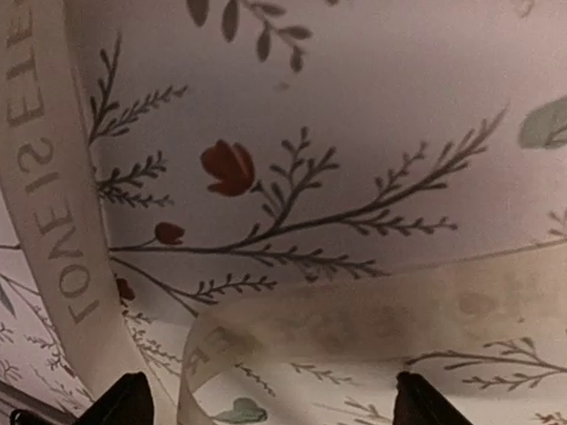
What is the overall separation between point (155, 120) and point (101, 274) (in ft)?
0.160

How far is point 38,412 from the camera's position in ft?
0.684

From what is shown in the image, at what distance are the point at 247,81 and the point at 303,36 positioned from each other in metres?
0.013

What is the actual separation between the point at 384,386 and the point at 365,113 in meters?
0.073

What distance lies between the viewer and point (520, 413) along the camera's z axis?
96 millimetres

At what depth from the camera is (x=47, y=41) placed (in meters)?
0.072

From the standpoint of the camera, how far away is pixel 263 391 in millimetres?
117

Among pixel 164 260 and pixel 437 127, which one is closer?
pixel 437 127

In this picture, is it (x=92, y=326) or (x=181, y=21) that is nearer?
(x=181, y=21)

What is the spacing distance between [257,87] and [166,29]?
21mm

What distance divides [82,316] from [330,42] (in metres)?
0.092

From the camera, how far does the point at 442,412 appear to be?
0.242ft

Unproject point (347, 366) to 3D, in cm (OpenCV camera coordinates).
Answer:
(1.6, 4.0, 10.1)

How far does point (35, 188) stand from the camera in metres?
0.080

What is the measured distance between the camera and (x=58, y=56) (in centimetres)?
7.5

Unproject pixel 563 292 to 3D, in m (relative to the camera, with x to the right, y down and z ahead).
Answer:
(0.060, 0.018, 0.074)

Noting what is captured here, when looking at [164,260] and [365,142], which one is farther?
[164,260]

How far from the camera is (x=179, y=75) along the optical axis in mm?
74

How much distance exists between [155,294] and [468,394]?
0.089 metres

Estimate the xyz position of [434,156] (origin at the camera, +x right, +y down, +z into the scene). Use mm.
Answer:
(26, -9, 68)

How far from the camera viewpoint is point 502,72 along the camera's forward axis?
0.189 ft
